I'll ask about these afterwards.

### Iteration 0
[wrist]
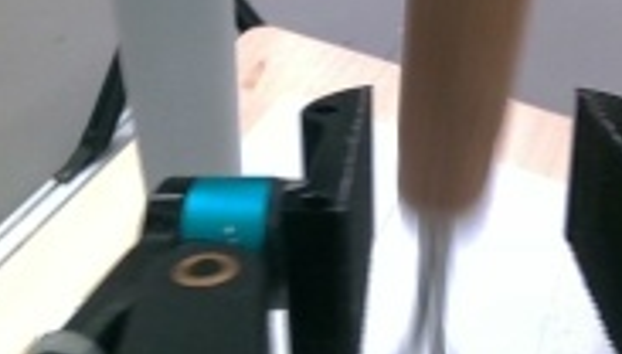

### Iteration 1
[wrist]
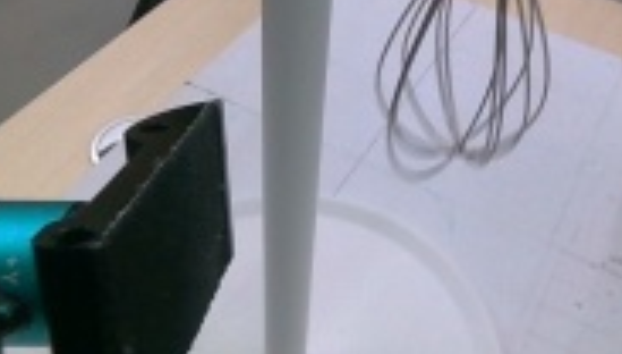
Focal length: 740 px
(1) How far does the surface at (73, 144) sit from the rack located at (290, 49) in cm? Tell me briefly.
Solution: Straight line: 29.4 cm.
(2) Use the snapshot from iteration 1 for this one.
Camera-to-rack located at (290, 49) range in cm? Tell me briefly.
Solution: Roughly 20.3 cm.
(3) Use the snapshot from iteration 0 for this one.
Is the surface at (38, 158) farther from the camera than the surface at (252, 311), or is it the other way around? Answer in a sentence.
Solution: The surface at (38, 158) is farther.
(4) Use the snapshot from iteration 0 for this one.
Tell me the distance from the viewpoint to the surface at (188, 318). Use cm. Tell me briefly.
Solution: 6.7 cm or so.
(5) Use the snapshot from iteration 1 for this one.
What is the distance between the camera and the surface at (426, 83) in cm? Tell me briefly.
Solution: Roughly 50.5 cm from the viewpoint.
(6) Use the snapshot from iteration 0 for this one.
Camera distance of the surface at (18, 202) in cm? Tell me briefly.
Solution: 137.5 cm or so.
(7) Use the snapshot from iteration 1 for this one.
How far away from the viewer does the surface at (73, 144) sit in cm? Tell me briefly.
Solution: Looks like 46.3 cm.
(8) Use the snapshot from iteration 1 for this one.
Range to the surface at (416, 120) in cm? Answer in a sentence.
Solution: The camera is 48.1 cm from the surface at (416, 120).
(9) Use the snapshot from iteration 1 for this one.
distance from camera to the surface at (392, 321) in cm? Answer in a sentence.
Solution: The camera is 37.2 cm from the surface at (392, 321).
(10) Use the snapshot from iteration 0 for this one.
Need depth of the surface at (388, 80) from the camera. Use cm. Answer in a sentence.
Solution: Its depth is about 65.0 cm.
